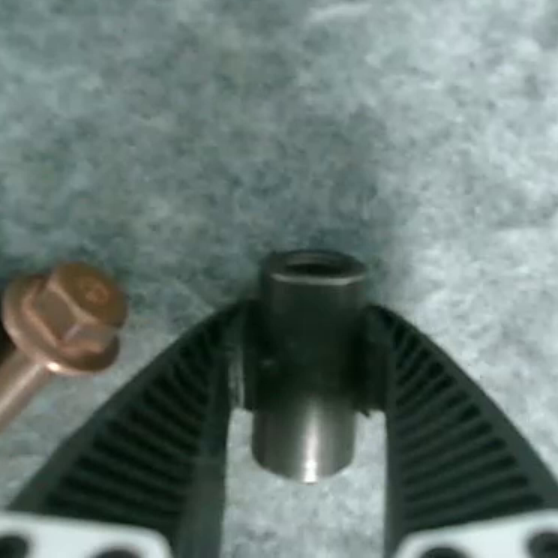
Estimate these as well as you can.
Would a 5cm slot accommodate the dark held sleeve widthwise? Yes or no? Yes.
